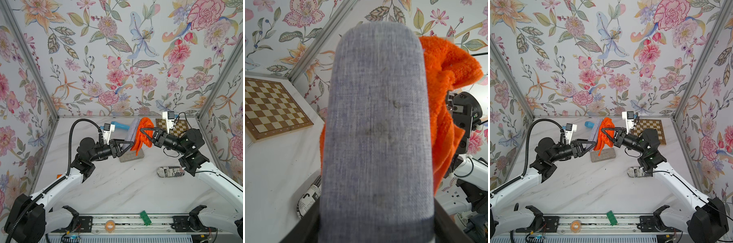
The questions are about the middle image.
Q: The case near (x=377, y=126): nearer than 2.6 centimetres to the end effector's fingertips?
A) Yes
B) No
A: B
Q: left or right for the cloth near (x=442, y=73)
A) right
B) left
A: A
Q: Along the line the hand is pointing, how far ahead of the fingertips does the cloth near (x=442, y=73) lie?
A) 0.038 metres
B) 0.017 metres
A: A
